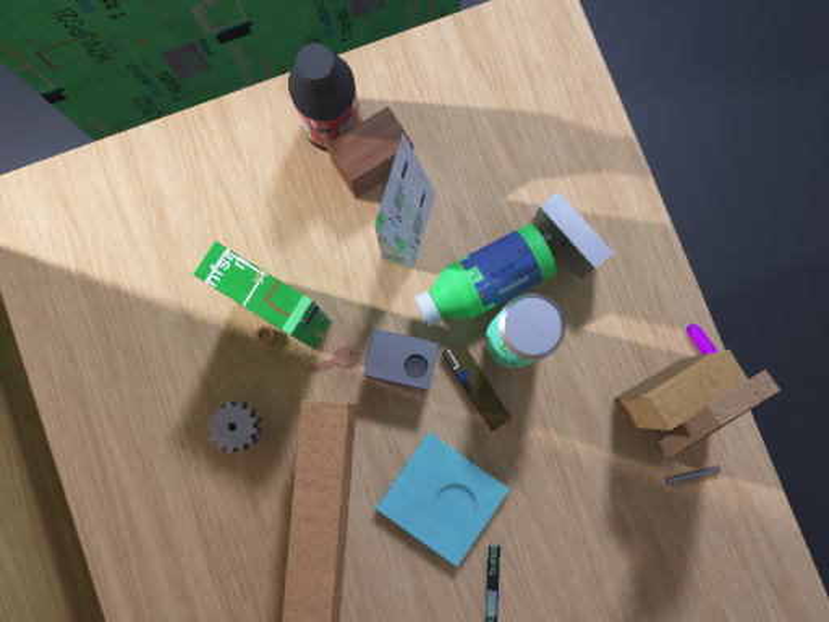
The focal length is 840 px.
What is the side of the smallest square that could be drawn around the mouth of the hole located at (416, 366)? 21mm
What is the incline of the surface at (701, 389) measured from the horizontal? 0°
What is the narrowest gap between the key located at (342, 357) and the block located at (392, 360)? 12mm
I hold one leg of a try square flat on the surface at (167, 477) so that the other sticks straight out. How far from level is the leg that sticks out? 90°
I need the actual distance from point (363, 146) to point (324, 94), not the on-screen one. 72mm
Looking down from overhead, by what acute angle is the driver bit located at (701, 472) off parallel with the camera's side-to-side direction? 13°
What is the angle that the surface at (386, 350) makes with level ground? 0°
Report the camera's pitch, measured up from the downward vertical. 7°
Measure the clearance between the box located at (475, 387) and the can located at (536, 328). 16mm
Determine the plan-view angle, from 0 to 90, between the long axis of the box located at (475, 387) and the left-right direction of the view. 58°
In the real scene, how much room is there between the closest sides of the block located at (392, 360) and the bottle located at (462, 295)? 15mm
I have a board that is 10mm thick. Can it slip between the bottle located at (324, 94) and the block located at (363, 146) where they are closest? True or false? False
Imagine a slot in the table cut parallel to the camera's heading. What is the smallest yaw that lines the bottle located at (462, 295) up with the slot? 63°
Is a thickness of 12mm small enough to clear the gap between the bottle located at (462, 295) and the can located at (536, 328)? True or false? False
